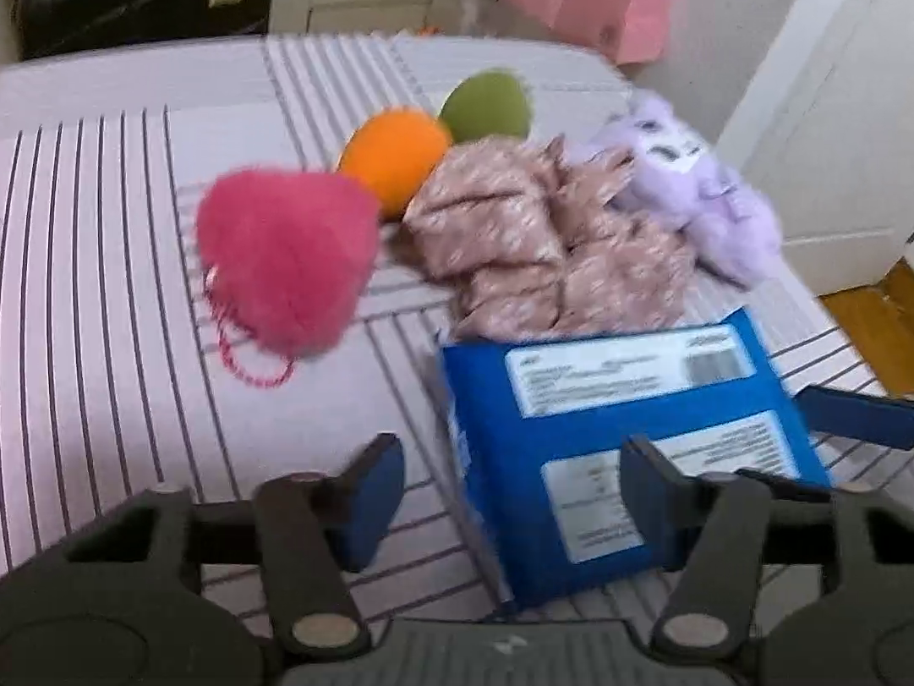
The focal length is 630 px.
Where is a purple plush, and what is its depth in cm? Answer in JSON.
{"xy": [703, 185], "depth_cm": 25.5}
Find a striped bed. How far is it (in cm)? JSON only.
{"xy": [102, 253], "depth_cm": 18.3}
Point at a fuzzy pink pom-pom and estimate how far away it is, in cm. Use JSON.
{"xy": [288, 257], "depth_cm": 16.9}
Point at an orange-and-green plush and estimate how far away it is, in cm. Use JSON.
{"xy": [398, 156], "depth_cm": 20.9}
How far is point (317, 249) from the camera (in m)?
0.172
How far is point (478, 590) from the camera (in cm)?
15.3
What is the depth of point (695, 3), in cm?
72.3
